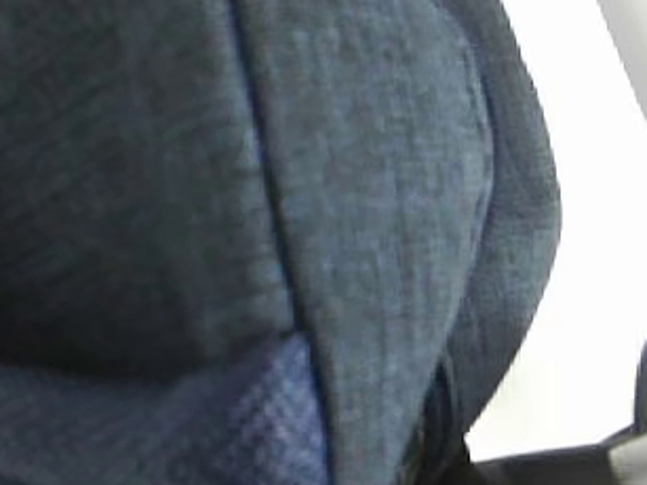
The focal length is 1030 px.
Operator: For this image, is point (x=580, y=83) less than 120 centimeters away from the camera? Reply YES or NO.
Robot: YES.
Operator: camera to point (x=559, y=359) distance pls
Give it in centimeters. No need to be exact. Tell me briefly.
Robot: 56 centimeters, roughly.
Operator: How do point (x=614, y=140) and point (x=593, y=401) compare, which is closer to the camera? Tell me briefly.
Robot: Point (x=593, y=401).
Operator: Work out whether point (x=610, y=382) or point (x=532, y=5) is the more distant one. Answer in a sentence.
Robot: The farther one is point (x=532, y=5).
